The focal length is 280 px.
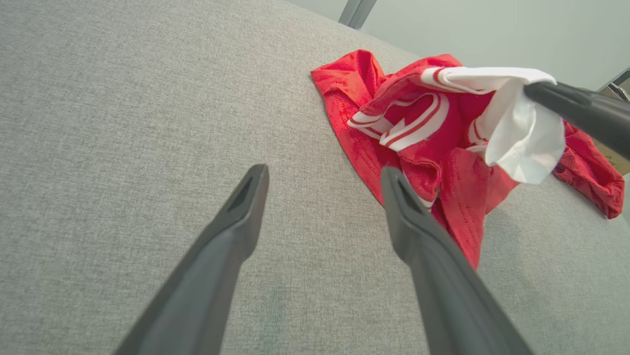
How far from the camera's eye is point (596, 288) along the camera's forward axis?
0.303 metres

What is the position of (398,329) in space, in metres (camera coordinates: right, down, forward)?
(0.056, 0.102, 0.192)

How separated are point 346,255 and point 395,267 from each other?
0.134ft

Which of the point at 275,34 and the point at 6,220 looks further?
the point at 275,34

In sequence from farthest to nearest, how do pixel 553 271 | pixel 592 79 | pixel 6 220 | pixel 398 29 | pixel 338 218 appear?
pixel 592 79 > pixel 398 29 > pixel 553 271 > pixel 338 218 > pixel 6 220

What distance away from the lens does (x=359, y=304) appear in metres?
0.188

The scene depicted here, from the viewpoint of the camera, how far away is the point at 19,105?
6.17 inches

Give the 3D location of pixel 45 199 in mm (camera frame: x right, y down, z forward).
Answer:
(-140, 12, 142)

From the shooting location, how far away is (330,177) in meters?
0.222

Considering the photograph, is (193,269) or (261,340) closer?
(193,269)

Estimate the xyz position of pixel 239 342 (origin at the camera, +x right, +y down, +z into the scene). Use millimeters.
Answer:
(-40, 88, 154)

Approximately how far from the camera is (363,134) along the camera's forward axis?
244 millimetres

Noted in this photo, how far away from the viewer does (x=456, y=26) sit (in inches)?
28.76

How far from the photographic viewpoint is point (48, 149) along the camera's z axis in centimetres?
15.3

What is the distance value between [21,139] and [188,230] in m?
0.105

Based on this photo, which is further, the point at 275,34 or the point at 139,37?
the point at 275,34

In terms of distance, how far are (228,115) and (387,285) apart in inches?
6.69

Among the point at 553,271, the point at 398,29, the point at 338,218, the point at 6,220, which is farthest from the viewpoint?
the point at 398,29

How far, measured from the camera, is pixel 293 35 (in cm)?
31.0

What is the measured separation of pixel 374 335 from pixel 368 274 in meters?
0.037

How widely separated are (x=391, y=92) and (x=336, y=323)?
0.531 feet

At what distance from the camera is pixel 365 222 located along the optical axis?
21.6 centimetres

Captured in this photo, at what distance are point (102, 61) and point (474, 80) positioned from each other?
0.829 ft
